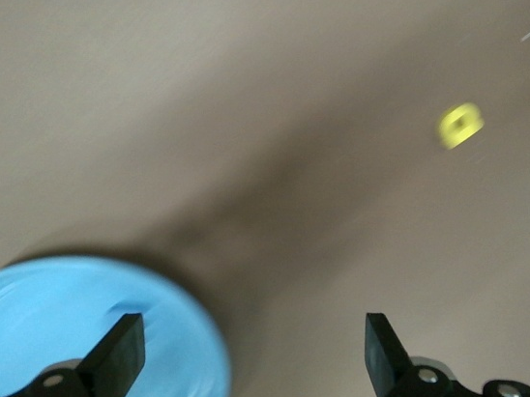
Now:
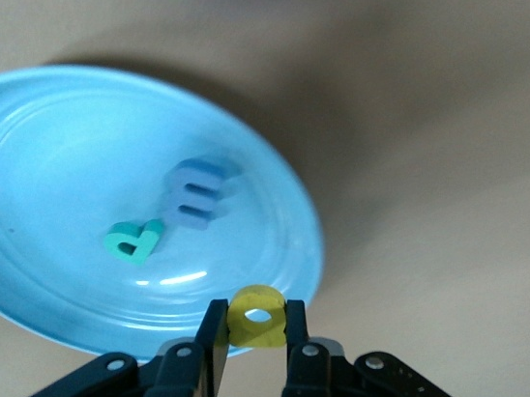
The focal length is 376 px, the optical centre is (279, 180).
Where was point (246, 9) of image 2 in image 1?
[137, 204]
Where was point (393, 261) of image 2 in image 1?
[289, 345]
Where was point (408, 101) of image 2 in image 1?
[253, 233]
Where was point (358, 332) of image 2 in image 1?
out of view
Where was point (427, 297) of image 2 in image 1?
[328, 369]
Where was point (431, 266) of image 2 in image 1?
[318, 341]
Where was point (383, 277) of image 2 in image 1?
[287, 361]
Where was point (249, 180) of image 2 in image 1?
[162, 309]
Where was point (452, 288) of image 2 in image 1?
[342, 356]
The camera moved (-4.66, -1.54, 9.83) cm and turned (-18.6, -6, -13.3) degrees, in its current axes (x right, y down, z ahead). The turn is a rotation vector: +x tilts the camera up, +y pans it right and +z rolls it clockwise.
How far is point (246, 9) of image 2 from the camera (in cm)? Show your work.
Match in image 1: (137, 204)
Lens distortion: small
Without the rotation = (137, 204) rotated by (18.6, 6, 13.3) degrees = (188, 52)
Shift in x = 188 - 246 = -58 px
Pixels from centre = 188 - 279 = -91 px
Depth = (focal length × move right - pixels from centre × move ahead) / shift = (376 × (-4.66) - (-91) × 9.83) / (-58) = (-1752.16 - (-894.53)) / (-58) = -857.63 / (-58) = 14.8 cm
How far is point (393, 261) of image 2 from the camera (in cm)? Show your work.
Match in image 1: (289, 345)
Lens distortion: small
Without the rotation = (289, 345) rotated by (18.6, 6, 13.3) degrees = (304, 217)
Shift in x = 304 - 393 = -89 px
Pixels from centre = 304 - 279 = 25 px
Depth = (focal length × move right - pixels from centre × move ahead) / shift = (376 × (-4.66) - 25 × 9.83) / (-89) = (-1752.16 - 245.75) / (-89) = -1997.91 / (-89) = 22.4 cm
